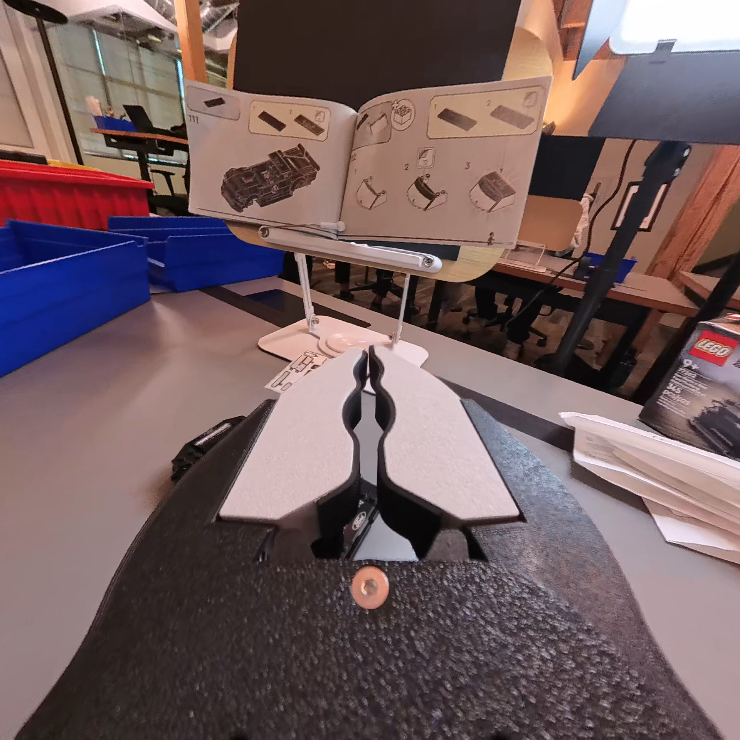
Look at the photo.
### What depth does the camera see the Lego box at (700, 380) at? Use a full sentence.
As far as I can tell, the Lego box at (700, 380) is 13.5in from the camera.

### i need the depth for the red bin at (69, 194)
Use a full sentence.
The red bin at (69, 194) has a depth from the camera of 24.1in.

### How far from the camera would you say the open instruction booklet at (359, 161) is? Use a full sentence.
The depth at the open instruction booklet at (359, 161) is 12.5in.

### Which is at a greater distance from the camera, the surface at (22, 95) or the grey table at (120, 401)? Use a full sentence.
Between the surface at (22, 95) and the grey table at (120, 401), the greater distance from the camera belongs to the surface at (22, 95).

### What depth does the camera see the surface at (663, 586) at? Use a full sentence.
From the viewpoint of this photo, the surface at (663, 586) is 8.8in away.

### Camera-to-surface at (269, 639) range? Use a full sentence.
The depth at the surface at (269, 639) is 1.7in.

